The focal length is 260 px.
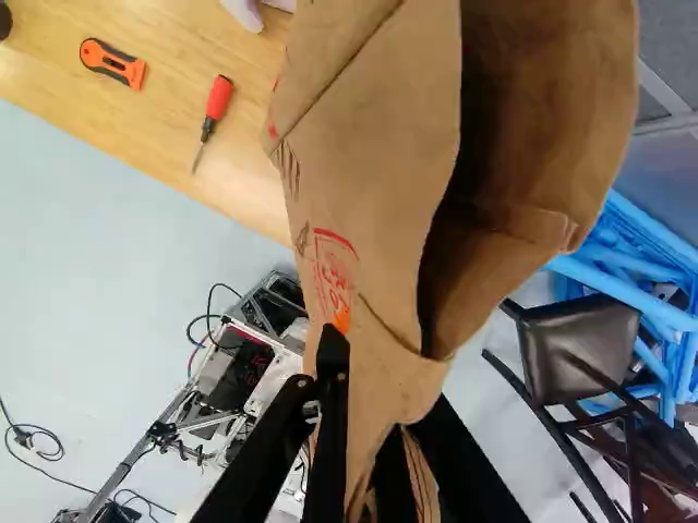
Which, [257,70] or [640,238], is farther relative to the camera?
[640,238]

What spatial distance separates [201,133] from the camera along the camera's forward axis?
1.437ft

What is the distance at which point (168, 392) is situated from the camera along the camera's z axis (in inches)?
54.59

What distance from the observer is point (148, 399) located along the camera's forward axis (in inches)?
54.83

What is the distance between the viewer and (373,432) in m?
0.085

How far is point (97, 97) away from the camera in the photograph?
41.6 cm

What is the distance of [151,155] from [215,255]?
2.647 feet

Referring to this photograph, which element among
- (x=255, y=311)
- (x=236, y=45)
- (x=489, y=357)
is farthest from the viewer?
(x=489, y=357)

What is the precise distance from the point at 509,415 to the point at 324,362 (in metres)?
1.817

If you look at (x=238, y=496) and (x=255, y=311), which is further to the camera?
(x=255, y=311)

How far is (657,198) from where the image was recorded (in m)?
0.847

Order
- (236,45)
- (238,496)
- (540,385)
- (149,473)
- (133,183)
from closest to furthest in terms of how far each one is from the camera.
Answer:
(238,496) → (236,45) → (540,385) → (133,183) → (149,473)

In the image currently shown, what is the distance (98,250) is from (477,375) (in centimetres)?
195.8

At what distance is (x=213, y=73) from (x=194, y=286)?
1.045 metres

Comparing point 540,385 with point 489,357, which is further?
point 489,357

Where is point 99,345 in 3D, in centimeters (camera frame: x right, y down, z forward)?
(-132.1, 37.6, 129.4)

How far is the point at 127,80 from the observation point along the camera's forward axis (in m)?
0.405

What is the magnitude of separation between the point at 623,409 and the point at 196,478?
2.230 metres

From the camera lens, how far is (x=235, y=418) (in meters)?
0.794

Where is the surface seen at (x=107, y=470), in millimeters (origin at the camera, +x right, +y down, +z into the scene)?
(-1572, 1237, 1552)

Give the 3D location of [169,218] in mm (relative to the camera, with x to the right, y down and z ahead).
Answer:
(-831, -235, 1131)

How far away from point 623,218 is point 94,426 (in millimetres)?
2785

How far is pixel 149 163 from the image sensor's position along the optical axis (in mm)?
448
